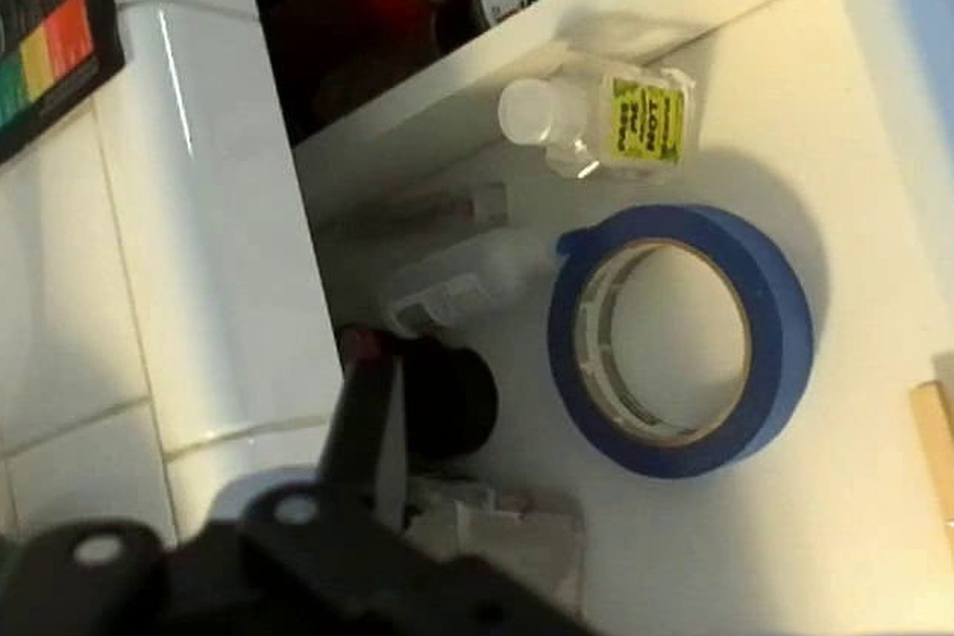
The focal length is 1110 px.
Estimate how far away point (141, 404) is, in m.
0.386
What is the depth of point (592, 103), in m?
0.397
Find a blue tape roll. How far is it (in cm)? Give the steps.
Location: (662, 448)
Edges: (680, 205), (680, 477)
Size in the image = 477 − 205 = 272 px
Physical size ≈ 10.4 cm
Distance from the camera = focal length × physical size / size in the image = 1110 × 10.4 / 272 = 42.4 cm
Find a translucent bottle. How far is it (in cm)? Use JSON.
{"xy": [607, 114], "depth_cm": 39.9}
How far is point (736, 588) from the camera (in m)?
0.436
